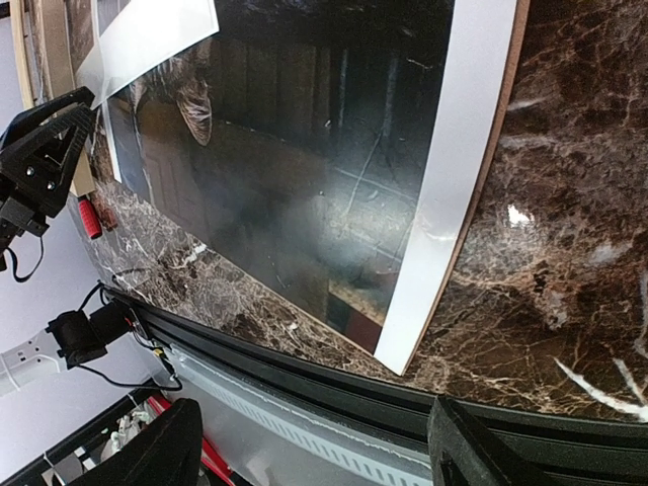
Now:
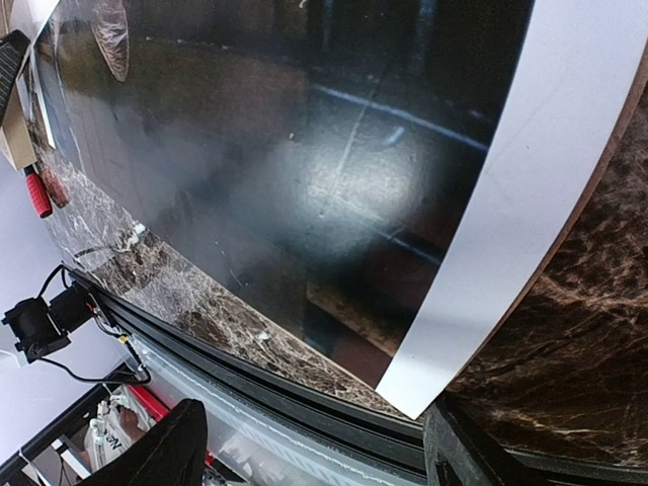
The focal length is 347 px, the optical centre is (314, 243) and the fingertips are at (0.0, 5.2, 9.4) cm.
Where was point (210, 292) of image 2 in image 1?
[255, 295]
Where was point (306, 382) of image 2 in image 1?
[322, 361]
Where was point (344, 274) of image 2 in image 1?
[351, 273]
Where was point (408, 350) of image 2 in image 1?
[391, 320]
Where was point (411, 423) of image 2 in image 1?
[399, 386]
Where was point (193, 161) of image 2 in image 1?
[256, 203]
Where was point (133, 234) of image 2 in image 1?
[192, 253]
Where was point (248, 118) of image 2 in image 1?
[294, 181]
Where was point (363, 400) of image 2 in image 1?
[362, 369]
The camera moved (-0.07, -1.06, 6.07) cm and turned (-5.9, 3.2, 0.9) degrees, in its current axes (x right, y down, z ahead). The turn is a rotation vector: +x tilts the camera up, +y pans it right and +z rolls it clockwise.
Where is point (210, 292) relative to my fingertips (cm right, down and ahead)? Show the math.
Same point in image 1: (255, 295)
Lens distortion: small
With the camera's turn undone = (255, 295) rotated by (5.9, -3.2, -0.9) degrees = (236, 260)
Shift in y = 260 − 292 = -32 px
Pixels from centre = 260 − 243 = 17 px
Depth = (focal length × move down − pixels from centre × move ahead) / shift = (347 × (-1.06) − 17 × 6.07) / (-32) = (-367.82 − 103.19) / (-32) = -471.01 / (-32) = 14.7 cm
Right of the camera ≈ -4.6 cm
Down from the camera ≈ 2.1 cm
From the fingertips = (right, down, depth) − fingertips = (-4.6, 2.1, 14.7) − (0.0, 5.2, 9.4) = (-4.6, -3.1, 5.3) cm
Between the fingers? no
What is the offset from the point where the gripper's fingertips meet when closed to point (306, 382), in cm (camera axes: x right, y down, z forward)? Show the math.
Same point in image 1: (322, 361)
Lens distortion: small
With the camera's turn undone = (322, 361) rotated by (5.9, -3.2, -0.9) degrees = (304, 322)
Shift in y = 322 − 382 = -60 px
Pixels from centre = 322 − 243 = 79 px
Depth = (focal length × move down − pixels from centre × move ahead) / shift = (347 × (-1.06) − 79 × 6.07) / (-60) = (-367.82 − 479.53) / (-60) = -847.35 / (-60) = 14.1 cm
Right of the camera ≈ -0.4 cm
Down from the camera ≈ 5.9 cm
From the fingertips = (right, down, depth) − fingertips = (-0.4, 5.9, 14.1) − (0.0, 5.2, 9.4) = (-0.4, 0.7, 4.7) cm
Between the fingers? no
